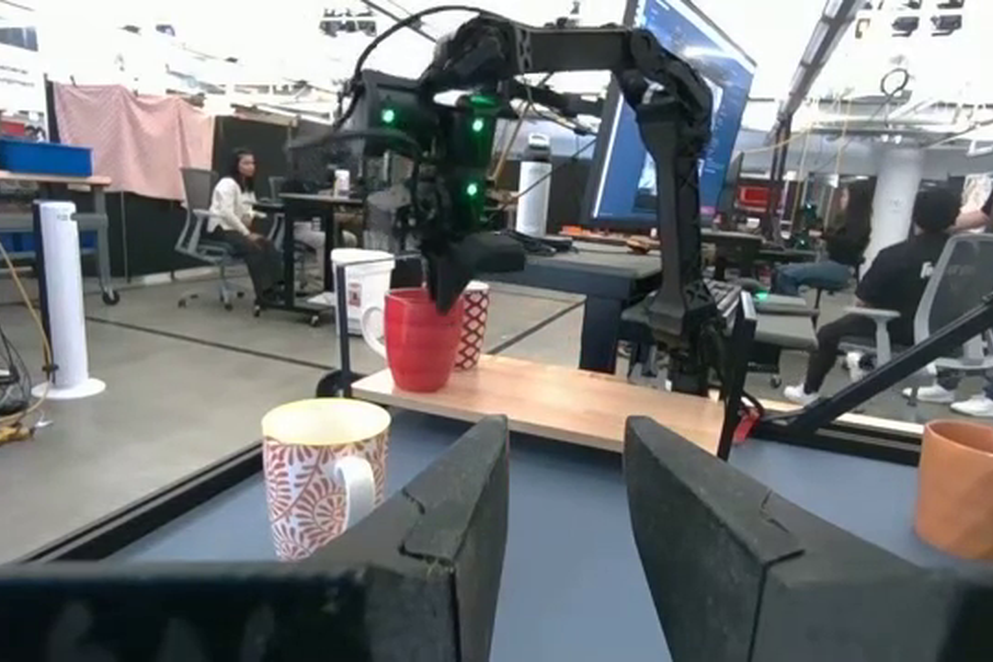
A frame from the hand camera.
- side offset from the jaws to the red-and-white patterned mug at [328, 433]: left by 13.2 centimeters
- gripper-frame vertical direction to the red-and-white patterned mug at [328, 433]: down
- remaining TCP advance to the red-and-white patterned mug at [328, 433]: 24.4 centimeters
